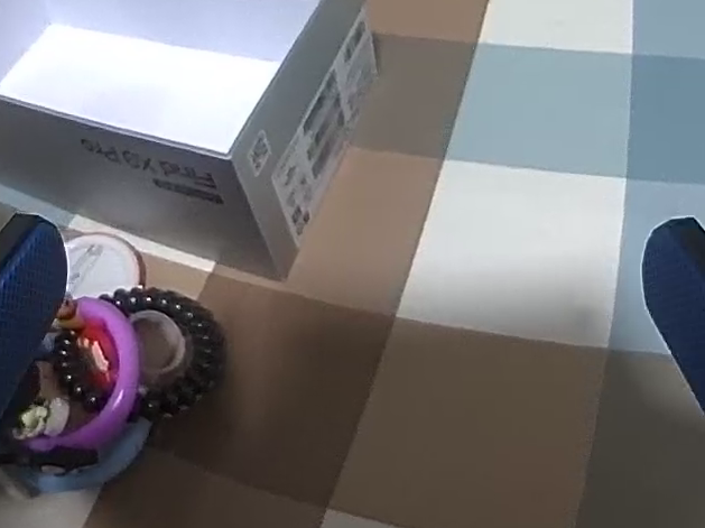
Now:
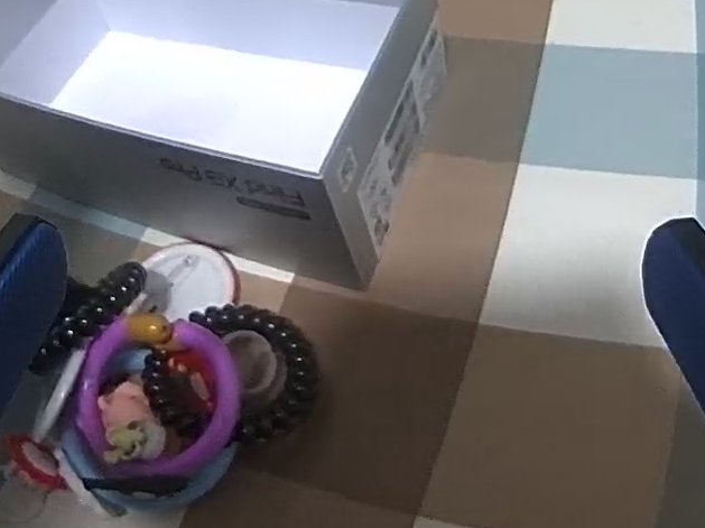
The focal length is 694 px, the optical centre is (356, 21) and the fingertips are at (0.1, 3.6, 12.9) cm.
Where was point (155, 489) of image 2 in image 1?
[61, 465]
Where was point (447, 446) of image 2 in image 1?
[360, 439]
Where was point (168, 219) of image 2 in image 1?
[90, 202]
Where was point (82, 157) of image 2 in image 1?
[13, 140]
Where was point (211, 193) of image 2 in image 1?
[128, 175]
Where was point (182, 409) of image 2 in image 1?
[88, 386]
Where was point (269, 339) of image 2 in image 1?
[176, 320]
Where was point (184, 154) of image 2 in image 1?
[101, 133]
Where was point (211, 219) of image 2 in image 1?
[129, 202]
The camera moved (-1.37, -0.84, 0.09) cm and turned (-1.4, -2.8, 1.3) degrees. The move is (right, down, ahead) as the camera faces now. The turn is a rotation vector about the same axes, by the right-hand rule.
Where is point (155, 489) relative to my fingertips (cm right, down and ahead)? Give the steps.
In image 1: (61, 465)
Lens distortion: too large to triangulate
Depth ~ 14.7 cm
Right of the camera ~ -5.3 cm
Down from the camera ~ 12.3 cm
Offset = (right, down, depth) - fingertips = (-5.3, 12.3, 14.7) - (0.1, 3.6, 12.9) = (-5.4, 8.7, 1.8) cm
Would closing now pinch that exact spot? no
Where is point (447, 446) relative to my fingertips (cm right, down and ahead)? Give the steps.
In image 1: (360, 439)
Lens distortion: too large to triangulate
Depth ~ 16.4 cm
Right of the camera ~ 2.5 cm
Down from the camera ~ 11.7 cm
Offset = (right, down, depth) - fingertips = (2.5, 11.7, 16.4) - (0.1, 3.6, 12.9) = (2.4, 8.1, 3.5) cm
Would closing now pinch that exact spot? no
